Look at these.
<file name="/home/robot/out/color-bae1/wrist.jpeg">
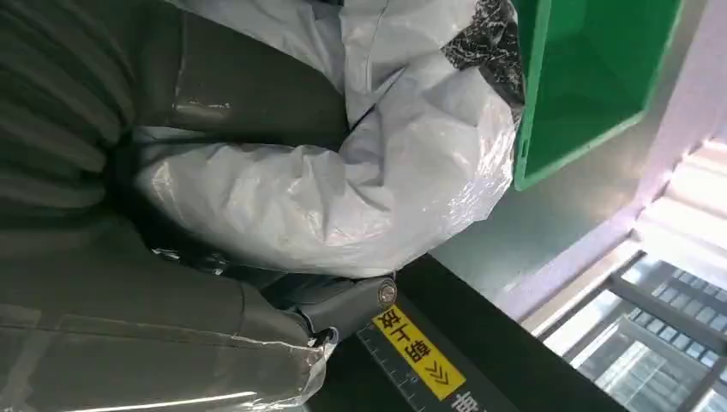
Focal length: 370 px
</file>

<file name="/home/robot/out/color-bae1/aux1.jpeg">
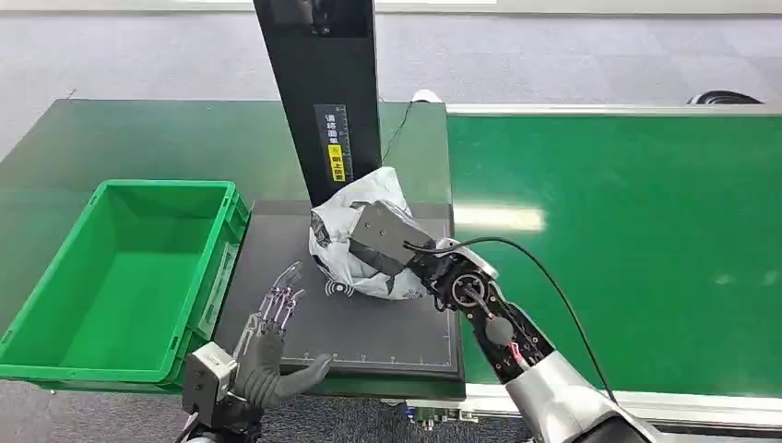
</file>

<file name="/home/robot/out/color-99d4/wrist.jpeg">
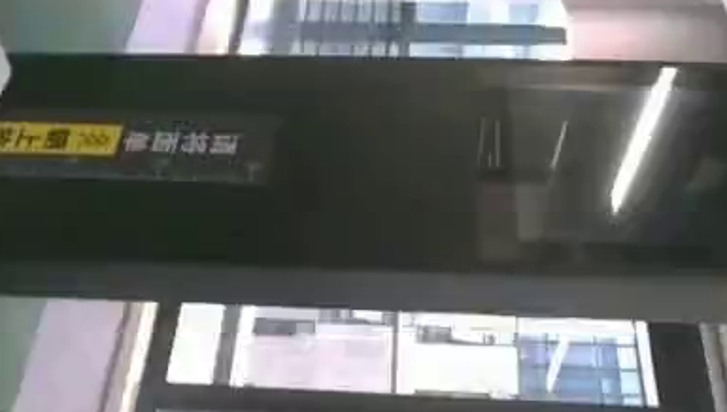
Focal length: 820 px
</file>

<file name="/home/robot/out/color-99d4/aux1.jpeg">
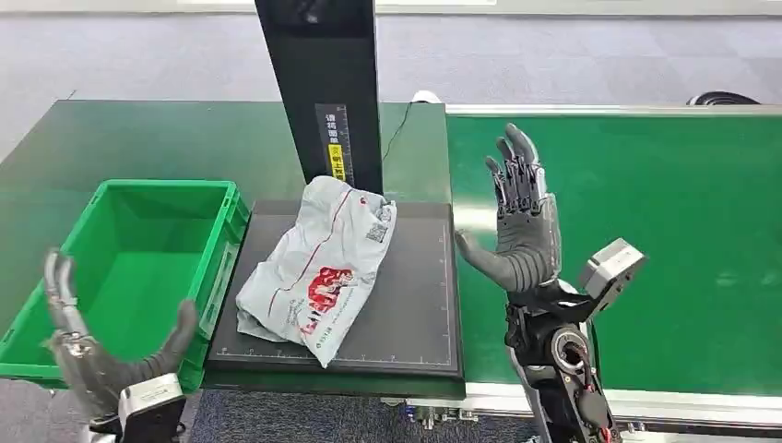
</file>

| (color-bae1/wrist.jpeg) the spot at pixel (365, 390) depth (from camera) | 23.8 cm |
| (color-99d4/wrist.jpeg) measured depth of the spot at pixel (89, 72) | 47.1 cm |
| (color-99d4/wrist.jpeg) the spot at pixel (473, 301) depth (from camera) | 39.1 cm |
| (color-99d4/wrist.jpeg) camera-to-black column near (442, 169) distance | 41.4 cm |
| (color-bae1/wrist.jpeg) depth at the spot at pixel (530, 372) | 23.3 cm |
